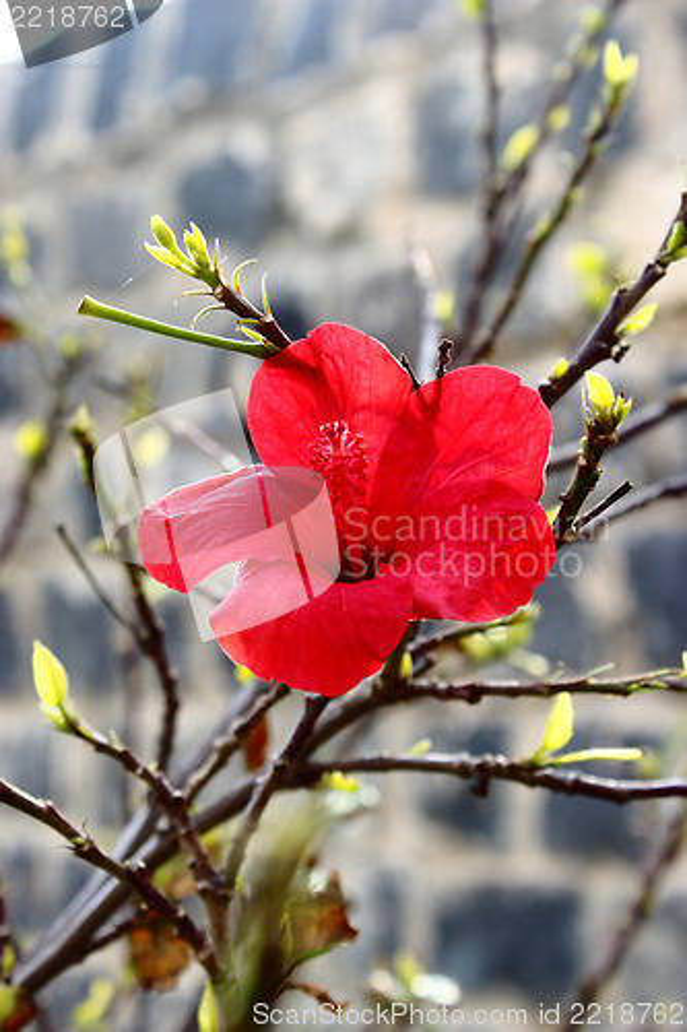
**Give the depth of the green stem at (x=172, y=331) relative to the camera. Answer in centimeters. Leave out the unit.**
36.6

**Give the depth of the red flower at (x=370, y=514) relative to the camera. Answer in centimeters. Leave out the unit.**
39.6

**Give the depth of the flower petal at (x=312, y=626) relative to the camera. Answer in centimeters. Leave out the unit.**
35.7

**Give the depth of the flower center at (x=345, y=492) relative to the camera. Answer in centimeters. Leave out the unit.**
39.3

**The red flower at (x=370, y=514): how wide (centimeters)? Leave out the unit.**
9.9

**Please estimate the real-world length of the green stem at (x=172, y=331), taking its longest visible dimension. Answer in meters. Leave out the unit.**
0.047

